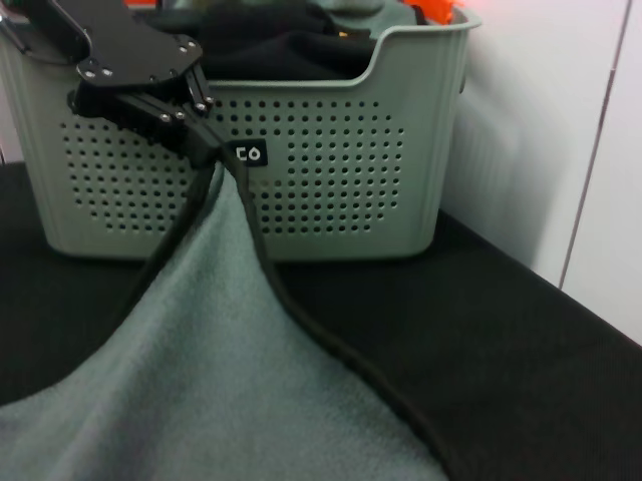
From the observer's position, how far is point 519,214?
618 mm

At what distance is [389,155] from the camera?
471mm

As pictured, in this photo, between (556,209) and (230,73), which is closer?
(230,73)

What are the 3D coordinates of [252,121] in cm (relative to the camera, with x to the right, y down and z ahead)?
(-5.4, -8.7, 43.8)

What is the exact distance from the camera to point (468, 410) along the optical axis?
14.45 inches

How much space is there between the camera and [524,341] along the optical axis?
0.43 metres

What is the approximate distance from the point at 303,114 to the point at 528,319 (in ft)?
0.74

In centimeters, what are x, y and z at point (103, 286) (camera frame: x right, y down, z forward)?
(-17.3, 3.4, 47.2)

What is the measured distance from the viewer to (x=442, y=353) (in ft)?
1.36

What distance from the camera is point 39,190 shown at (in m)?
0.47

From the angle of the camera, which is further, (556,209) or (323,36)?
(556,209)

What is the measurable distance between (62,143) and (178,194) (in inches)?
3.48

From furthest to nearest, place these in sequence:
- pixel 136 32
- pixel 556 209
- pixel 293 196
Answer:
pixel 556 209 > pixel 293 196 > pixel 136 32

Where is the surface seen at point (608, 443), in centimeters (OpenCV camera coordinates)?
(16.0, 11.4, 34.9)

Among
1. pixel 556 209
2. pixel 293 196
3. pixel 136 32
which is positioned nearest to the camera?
pixel 136 32

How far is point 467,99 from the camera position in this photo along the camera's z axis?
624 millimetres

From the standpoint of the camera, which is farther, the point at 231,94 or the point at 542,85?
the point at 542,85

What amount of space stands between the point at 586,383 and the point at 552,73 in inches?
10.91

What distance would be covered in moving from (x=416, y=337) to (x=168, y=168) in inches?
8.79

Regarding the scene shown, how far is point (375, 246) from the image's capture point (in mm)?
518

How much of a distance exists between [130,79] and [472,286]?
0.986 feet

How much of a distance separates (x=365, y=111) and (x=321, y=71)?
1.73 inches

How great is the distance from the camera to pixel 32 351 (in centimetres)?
39.9
